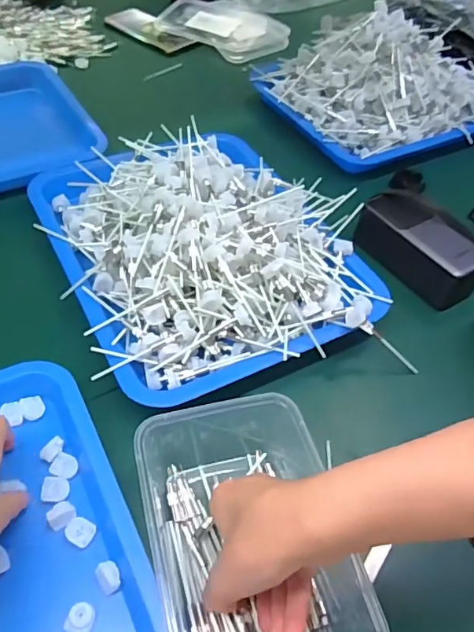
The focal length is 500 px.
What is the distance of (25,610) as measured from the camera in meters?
0.308

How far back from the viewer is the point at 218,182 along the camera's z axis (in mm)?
488

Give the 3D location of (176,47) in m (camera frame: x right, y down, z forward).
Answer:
(-0.101, -0.443, 0.846)

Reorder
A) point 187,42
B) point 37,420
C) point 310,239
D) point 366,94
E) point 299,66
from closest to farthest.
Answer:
point 37,420, point 310,239, point 366,94, point 299,66, point 187,42

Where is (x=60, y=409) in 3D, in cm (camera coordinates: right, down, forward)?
(-14.1, 7.5, 39.4)

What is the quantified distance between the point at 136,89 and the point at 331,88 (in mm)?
297

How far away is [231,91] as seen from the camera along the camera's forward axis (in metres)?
0.780

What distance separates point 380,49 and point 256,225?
0.364 m

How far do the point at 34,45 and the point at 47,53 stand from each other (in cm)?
2.4

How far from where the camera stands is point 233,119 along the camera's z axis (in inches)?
29.60

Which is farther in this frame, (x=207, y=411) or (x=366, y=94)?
(x=366, y=94)

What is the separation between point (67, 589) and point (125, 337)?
191mm

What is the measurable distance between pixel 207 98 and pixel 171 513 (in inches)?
24.95

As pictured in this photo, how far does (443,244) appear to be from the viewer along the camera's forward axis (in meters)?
0.497

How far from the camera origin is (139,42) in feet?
2.776

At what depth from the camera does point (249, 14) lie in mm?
908

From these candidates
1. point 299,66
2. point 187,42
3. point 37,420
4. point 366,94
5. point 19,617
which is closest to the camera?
point 19,617

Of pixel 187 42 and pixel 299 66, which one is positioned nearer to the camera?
pixel 299 66

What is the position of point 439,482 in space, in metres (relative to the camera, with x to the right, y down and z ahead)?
(0.082, 0.068, 0.205)

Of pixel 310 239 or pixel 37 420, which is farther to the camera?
pixel 310 239

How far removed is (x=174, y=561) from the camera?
324 mm

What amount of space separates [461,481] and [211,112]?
68.1 centimetres

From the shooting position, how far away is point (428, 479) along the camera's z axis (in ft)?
0.680
